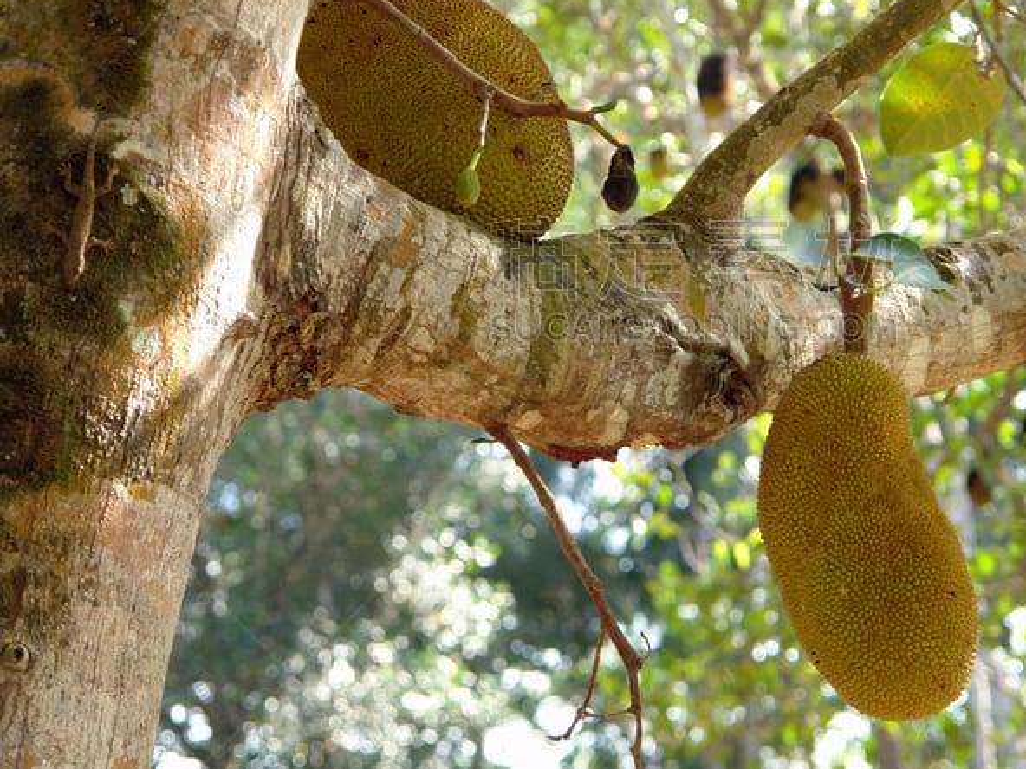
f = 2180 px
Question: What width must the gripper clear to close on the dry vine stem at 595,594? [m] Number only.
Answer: 0.013

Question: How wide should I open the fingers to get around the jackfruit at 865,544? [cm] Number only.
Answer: 17.2

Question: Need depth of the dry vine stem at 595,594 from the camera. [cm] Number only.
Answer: 203.0

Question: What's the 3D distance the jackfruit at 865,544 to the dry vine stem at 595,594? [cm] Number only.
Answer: 26.2

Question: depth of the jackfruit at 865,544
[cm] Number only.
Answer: 207.4

